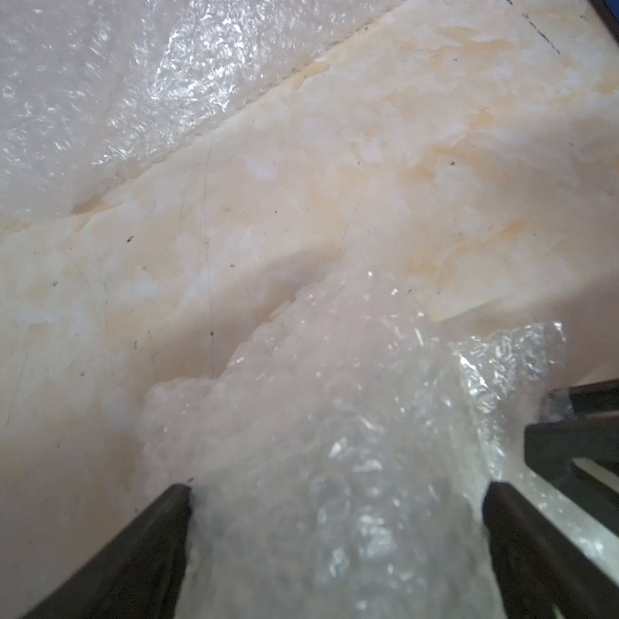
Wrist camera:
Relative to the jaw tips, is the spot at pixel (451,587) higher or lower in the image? Lower.
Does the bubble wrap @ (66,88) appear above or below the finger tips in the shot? Above.
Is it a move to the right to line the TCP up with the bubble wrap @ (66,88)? No.
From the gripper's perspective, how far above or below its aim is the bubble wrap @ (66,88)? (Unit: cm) Up 9.9 centimeters.
